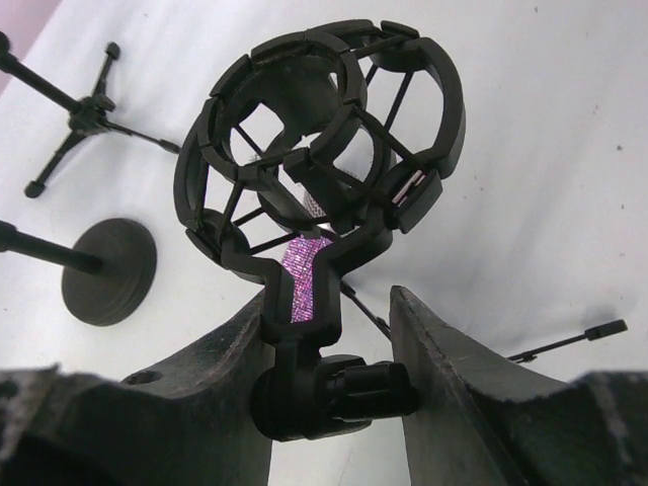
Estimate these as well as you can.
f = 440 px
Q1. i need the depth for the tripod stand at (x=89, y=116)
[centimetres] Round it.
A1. About 48 cm

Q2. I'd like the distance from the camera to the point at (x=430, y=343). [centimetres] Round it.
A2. About 9 cm

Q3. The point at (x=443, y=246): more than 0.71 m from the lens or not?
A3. No

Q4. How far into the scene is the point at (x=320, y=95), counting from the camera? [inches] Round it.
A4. About 6 in

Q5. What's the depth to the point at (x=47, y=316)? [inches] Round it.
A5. About 18 in

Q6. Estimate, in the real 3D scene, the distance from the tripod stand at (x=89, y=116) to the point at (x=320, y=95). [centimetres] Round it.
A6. About 43 cm

